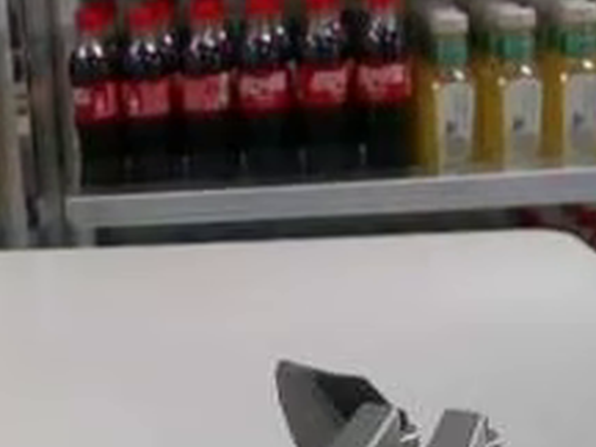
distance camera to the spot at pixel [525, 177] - 115 cm.
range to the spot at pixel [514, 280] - 64 cm.
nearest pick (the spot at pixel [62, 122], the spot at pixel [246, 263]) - The spot at pixel [246, 263].
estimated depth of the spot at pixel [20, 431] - 44 cm.
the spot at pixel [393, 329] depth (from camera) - 57 cm.
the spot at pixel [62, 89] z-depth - 113 cm.
